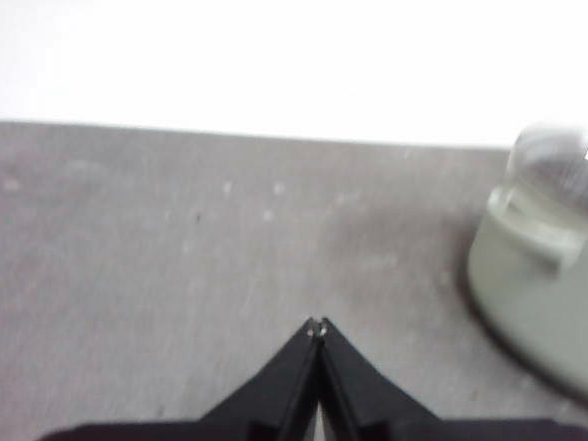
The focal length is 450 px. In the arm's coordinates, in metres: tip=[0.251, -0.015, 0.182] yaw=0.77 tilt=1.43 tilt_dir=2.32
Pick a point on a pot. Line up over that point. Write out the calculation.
Pot: at (551, 302)
Going straight down, the gripper lands: below the picture
Gap right in the picture ≈ 0.171 m
Gap up in the picture ≈ 0.152 m
Picture right, in the arm's axes = (cos(yaw), sin(yaw)) = (cos(0.77), sin(0.77)) = (0.718, 0.696)
Picture up, in the arm's axes = (-sin(yaw), cos(yaw)) = (-0.696, 0.718)
Move = gap right × picture right + gap up × picture up = 0.171 × (0.718, 0.696) + 0.152 × (-0.696, 0.718) = (0.017, 0.228) m
New position = tip + move = (0.251, -0.015) + (0.017, 0.228) = (0.268, 0.213) m
Length of the move = √(0.017² + 0.228²) = 0.229 m
Already lined up (within 0.02 m)? 0.229 ≥ 0.02, so no
